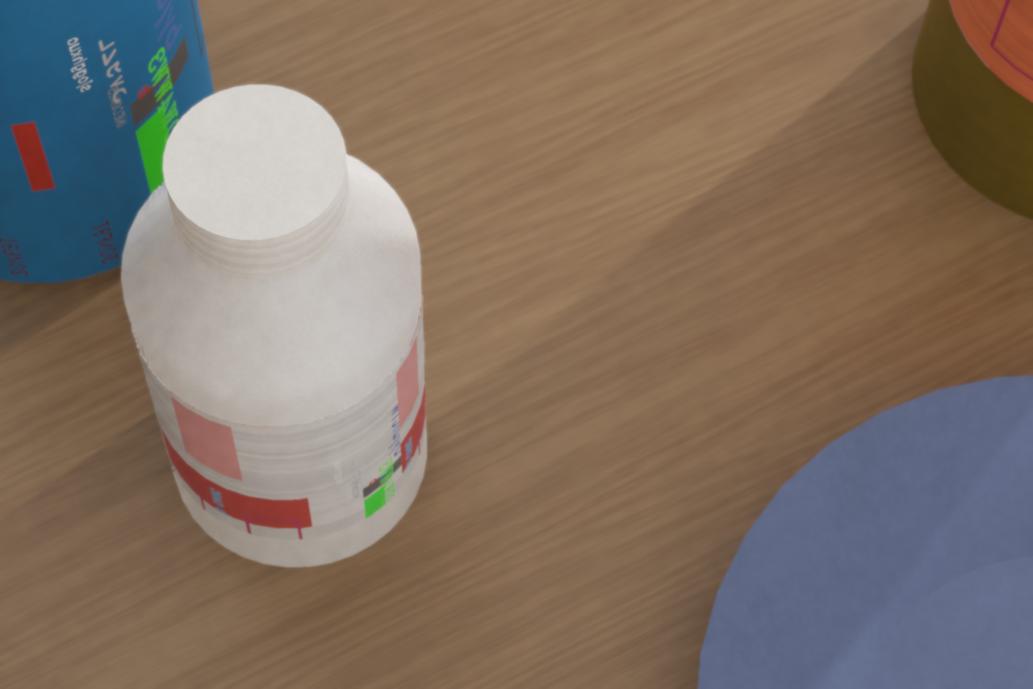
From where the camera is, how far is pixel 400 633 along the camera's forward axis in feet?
1.463

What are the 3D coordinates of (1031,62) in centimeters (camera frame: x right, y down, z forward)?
(10.5, -5.7, 45.1)

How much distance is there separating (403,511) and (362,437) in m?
0.051

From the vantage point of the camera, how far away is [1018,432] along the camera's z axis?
45.2 cm

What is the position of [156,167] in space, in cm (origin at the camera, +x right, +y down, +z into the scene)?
(-7.4, -3.7, 45.8)

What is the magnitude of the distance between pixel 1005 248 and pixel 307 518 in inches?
6.66

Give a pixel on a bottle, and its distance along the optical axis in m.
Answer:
[280,330], 0.375 m

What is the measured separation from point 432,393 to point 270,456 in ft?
0.241

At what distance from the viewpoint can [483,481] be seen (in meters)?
0.462

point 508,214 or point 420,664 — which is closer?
point 420,664

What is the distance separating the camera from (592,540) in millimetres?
456

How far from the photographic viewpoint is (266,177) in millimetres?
362

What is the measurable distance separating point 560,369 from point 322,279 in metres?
0.110

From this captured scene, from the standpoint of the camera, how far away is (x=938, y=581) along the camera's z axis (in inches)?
17.66

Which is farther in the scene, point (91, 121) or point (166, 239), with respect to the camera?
point (91, 121)

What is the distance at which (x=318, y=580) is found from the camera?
1.479 feet

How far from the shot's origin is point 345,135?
1.639 feet

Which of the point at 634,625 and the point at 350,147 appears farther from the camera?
the point at 350,147
